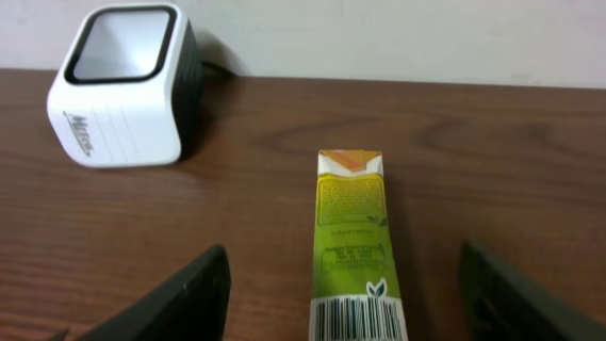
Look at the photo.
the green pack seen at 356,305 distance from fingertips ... 4.7 cm.
